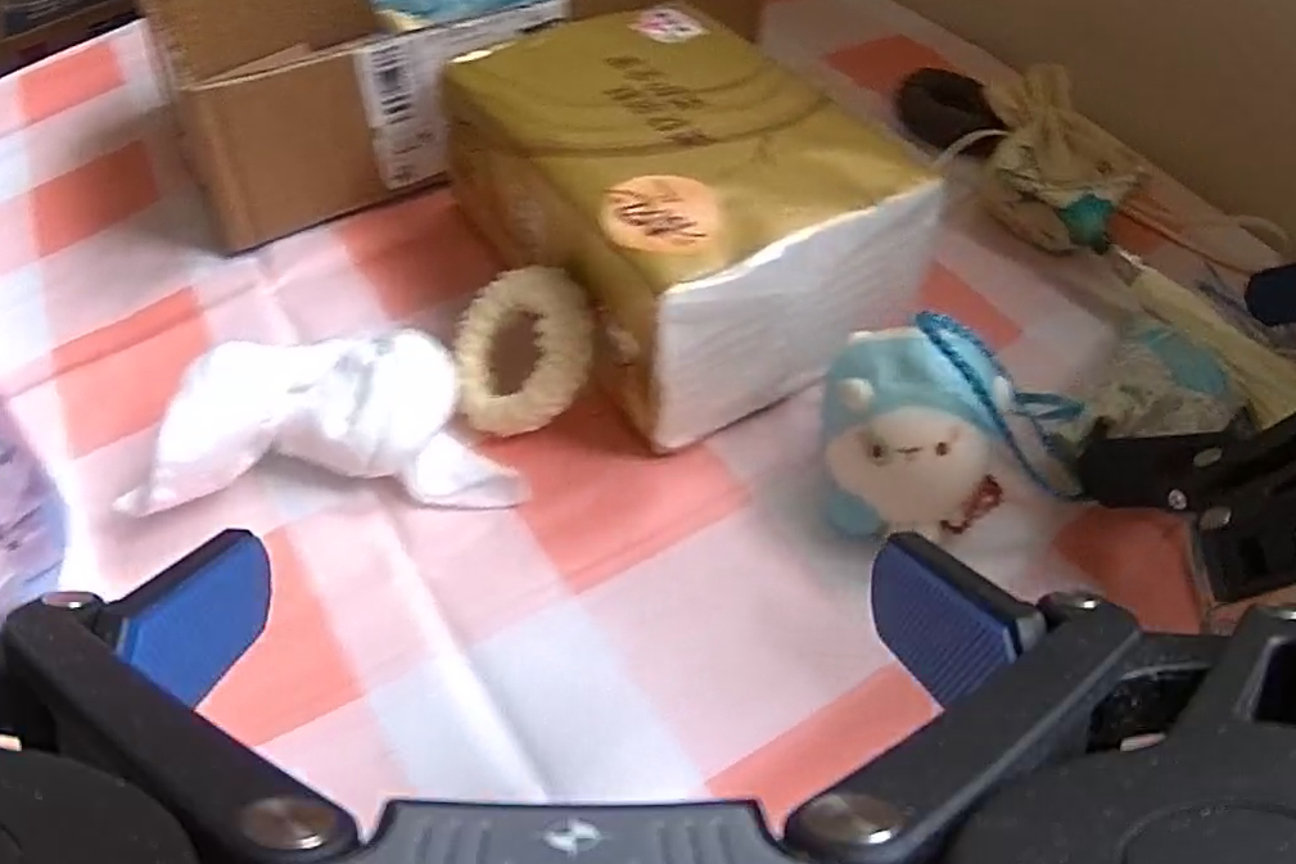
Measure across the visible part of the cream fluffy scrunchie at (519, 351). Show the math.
True size ~ 4.5 cm
Edge pixels: (517, 268), (532, 432)
Apparent size = sqrt((532 - 517)**2 + (432 - 268)**2) = 165 px
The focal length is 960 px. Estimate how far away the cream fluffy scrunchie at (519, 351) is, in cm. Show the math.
Distance from the camera = focal length * true size / apparent size = 960 * 4.5 / 165 = 26.2 cm
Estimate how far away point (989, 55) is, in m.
0.42
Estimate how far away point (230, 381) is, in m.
0.23
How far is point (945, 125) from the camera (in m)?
0.35
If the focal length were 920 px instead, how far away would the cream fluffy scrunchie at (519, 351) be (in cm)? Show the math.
Distance from the camera = focal length * true size / apparent size = 920 * 4.5 / 165 = 25.1 cm
